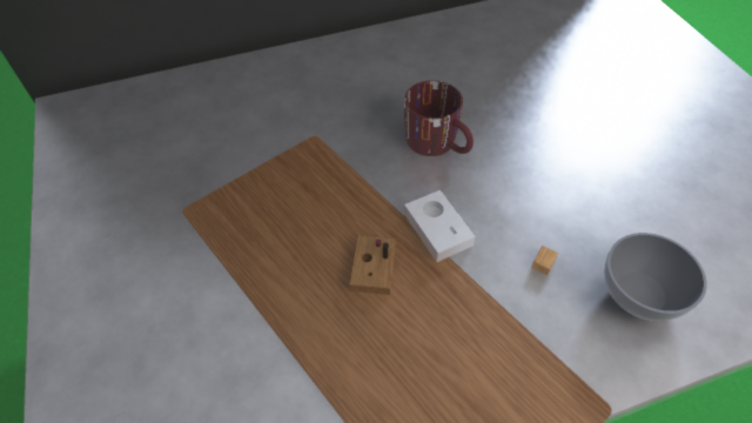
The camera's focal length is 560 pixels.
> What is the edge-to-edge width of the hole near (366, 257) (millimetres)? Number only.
13
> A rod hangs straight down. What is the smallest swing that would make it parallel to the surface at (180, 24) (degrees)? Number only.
0
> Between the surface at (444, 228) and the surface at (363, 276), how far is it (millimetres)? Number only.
123
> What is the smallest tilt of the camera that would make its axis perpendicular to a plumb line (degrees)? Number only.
52
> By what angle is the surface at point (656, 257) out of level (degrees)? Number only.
62
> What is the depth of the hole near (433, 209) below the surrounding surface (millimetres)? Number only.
12
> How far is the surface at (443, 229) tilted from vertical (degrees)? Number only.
89
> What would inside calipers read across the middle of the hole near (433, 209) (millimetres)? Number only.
27
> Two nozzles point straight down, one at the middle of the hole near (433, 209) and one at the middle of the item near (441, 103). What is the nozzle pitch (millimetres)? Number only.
151
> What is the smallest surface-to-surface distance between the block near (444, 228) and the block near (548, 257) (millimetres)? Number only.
76
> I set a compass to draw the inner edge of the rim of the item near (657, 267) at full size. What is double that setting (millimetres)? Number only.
100
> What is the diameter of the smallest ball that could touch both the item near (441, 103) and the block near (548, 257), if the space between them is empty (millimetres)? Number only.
167
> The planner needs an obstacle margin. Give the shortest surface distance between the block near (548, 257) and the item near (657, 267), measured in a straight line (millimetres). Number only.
57
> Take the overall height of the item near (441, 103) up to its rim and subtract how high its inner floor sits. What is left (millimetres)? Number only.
70
